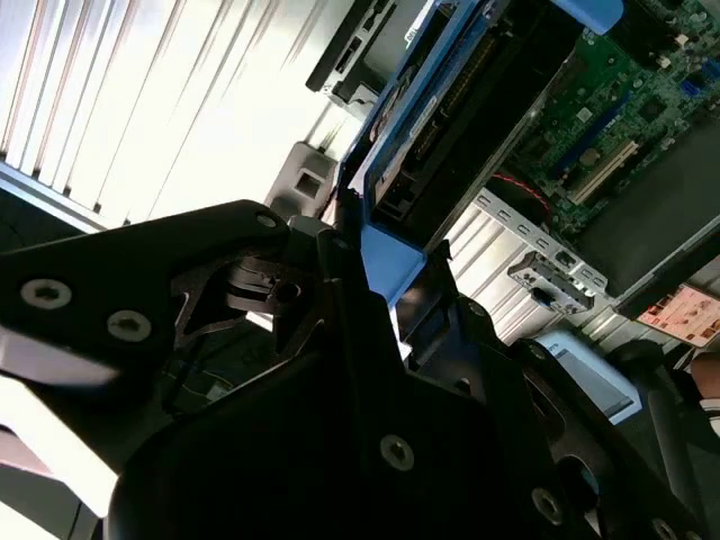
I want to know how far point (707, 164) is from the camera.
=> 41.6 centimeters
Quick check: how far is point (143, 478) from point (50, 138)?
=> 60.9 centimeters
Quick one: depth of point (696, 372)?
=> 82.5 centimeters
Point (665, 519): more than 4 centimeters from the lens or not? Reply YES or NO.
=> YES
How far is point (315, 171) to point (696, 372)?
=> 81.8 centimeters
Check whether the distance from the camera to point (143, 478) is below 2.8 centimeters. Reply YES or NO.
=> NO
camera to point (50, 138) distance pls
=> 52.5 centimeters
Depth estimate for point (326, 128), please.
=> 50.4 centimeters
